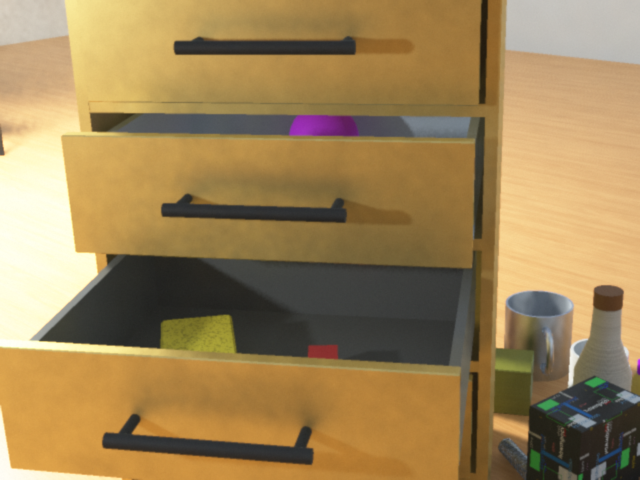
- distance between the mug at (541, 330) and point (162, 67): 0.7 meters.
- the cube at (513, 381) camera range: 1.2 meters.
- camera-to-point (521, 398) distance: 1.2 meters.
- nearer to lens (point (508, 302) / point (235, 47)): Point (235, 47).
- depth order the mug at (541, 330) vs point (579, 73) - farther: Point (579, 73).
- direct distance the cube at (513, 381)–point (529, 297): 0.2 meters.
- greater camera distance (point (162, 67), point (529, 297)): Point (529, 297).
